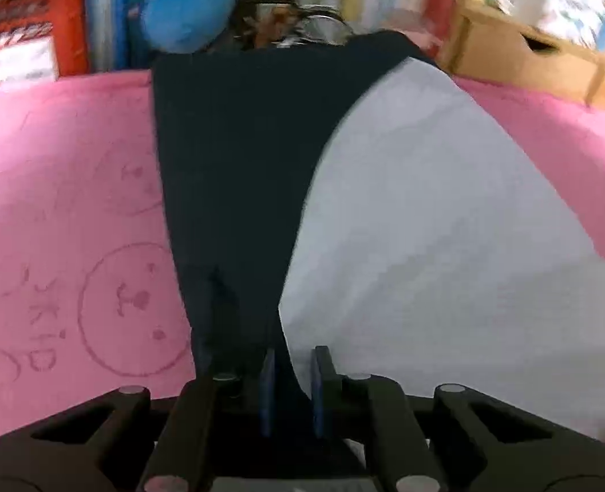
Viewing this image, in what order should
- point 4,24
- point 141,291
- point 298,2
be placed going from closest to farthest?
point 141,291, point 4,24, point 298,2

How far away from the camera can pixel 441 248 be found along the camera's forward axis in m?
0.169

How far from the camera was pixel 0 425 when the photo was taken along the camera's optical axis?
0.420 feet

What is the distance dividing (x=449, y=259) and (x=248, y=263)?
8.0 cm

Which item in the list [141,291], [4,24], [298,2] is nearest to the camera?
[141,291]

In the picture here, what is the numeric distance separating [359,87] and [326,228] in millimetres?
93

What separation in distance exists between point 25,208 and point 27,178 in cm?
3.0

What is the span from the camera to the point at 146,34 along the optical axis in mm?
274

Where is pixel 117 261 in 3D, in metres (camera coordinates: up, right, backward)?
(-0.007, -0.089, -0.193)

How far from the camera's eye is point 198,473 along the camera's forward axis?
0.195ft

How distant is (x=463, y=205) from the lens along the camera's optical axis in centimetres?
18.2

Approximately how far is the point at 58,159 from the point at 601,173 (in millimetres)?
447

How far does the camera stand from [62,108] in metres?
0.284

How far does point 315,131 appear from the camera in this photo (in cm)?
19.4

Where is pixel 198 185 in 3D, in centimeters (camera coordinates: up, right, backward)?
(2.5, -4.4, -17.6)

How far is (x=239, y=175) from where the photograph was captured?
0.584 ft

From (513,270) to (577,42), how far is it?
40.4cm

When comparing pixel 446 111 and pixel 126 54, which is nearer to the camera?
pixel 446 111

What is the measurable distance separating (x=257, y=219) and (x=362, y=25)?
308 millimetres

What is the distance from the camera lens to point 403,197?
0.591ft

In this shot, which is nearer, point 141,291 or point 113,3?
point 141,291

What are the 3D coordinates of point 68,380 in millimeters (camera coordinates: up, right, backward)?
(-53, -94, -148)
